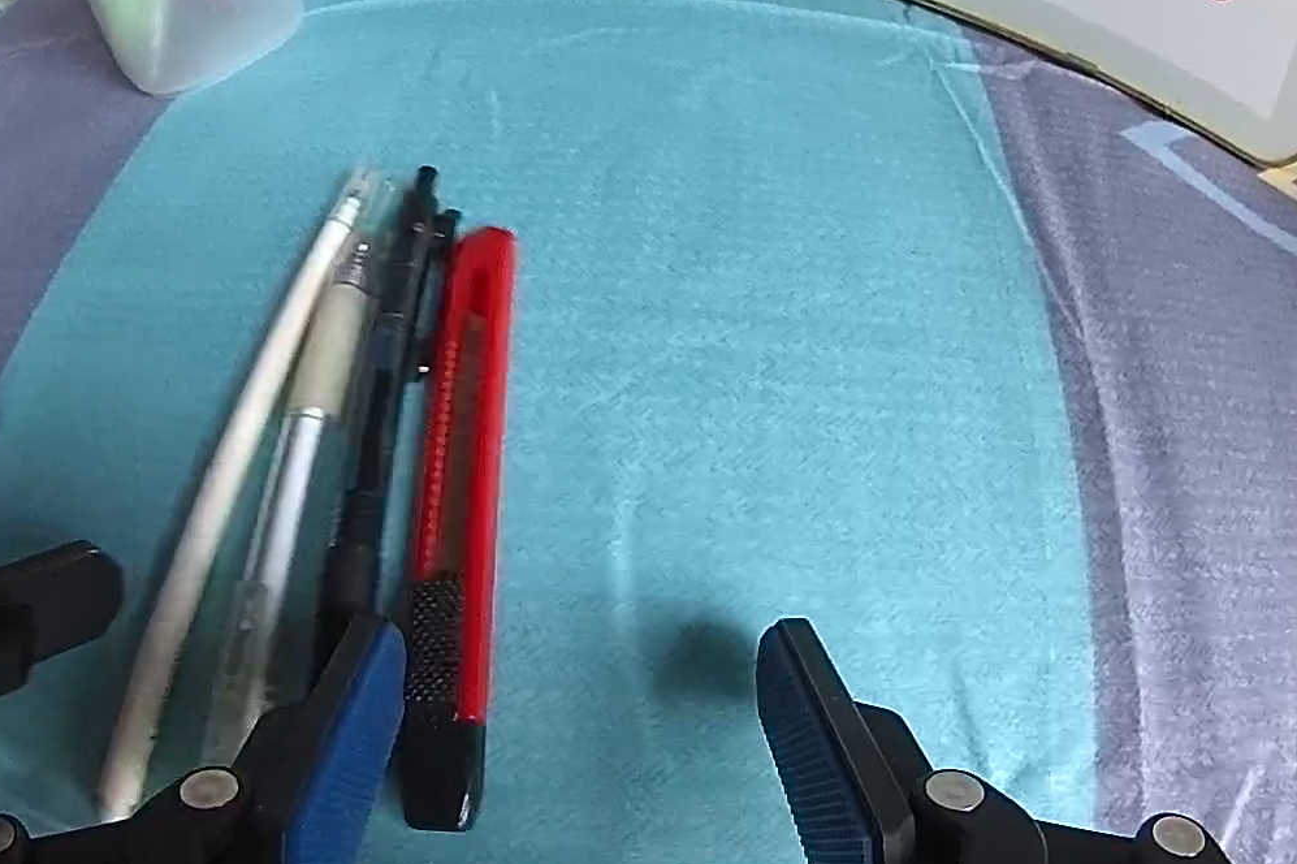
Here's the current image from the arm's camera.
To increase the gap between the red utility knife located at <459, 478> and the white pen located at <227, 489> by moving only the red utility knife located at <459, 478>, do I sweep it left or right in the image?
Answer: right
To drag a cursor across this photo from the red utility knife located at <459, 478> to the white pen located at <227, 489>, which way would you move the mouse, right or left?
Answer: left
Would turning the camera to the left make the black pen located at <383, 397> drift toward the edge of the frame?
Answer: no
